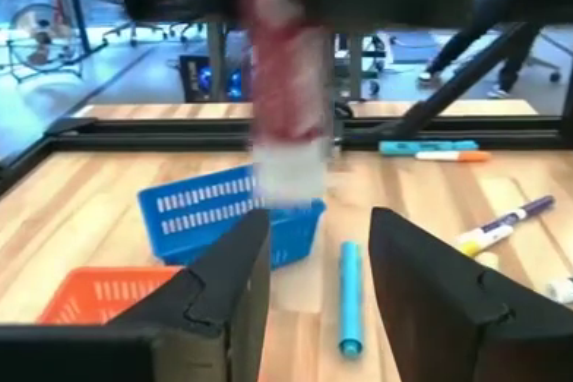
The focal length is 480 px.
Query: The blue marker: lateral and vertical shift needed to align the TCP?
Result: right 4.4 centimeters, down 18.5 centimeters
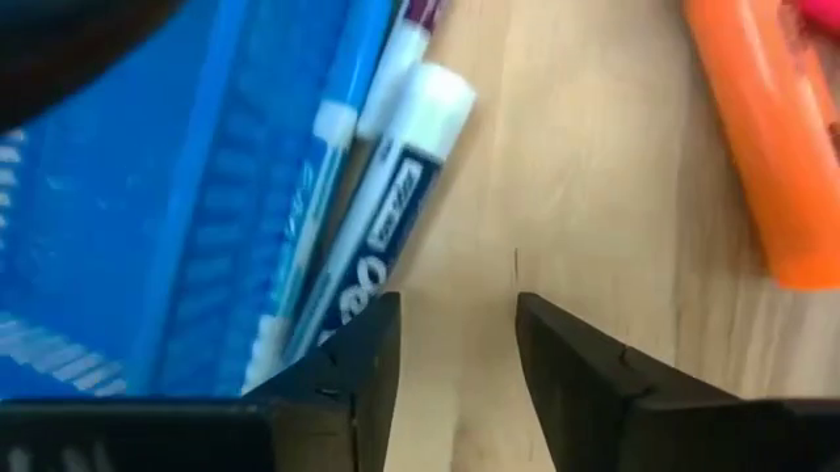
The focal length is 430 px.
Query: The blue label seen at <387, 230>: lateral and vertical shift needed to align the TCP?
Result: left 1.9 centimeters, up 2.2 centimeters
